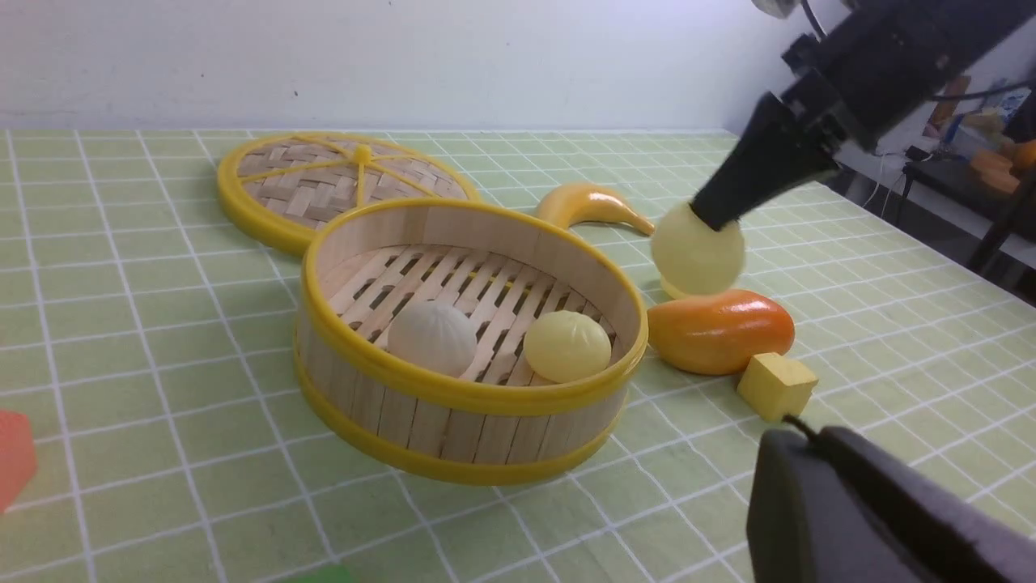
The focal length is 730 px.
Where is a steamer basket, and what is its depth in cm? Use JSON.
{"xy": [452, 394], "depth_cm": 37.0}
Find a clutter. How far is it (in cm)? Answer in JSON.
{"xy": [983, 154], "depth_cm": 128.8}
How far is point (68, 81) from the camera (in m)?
0.612
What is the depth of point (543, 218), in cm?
63.6
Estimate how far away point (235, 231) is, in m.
0.553
